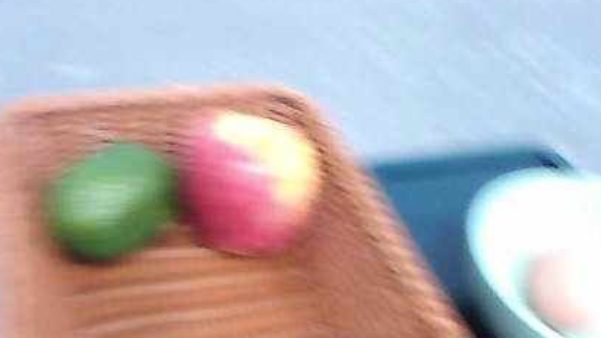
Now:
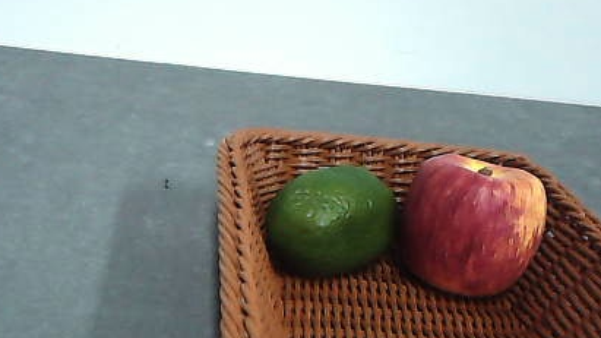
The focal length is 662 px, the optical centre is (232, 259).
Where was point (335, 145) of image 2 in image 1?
[102, 109]
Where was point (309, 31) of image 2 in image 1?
out of view
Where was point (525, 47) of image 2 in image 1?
out of view
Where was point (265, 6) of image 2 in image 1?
out of view
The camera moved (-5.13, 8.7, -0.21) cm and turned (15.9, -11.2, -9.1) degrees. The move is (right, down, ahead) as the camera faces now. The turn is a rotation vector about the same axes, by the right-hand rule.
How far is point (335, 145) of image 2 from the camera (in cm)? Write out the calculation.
Same point in image 1: (102, 109)
Lens distortion: small
Without the rotation = (102, 109) rotated by (-15.9, 11.2, 9.1) degrees = (245, 288)
Disparity in y = 288 - 145 = 143 px
Pixels from centre = 288 - 259 = 29 px
Depth = (focal length * move down - pixels from centre * move ahead) / disparity = (662 * 8.7 - 29 * (-0.21)) / 143 = (5759.4 - (-6.09)) / 143 = 5765.49 / 143 = 40.3 cm
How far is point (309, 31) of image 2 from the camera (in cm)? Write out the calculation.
Same point in image 1: out of view, so can't triangulate
Depth: about 69.9 cm
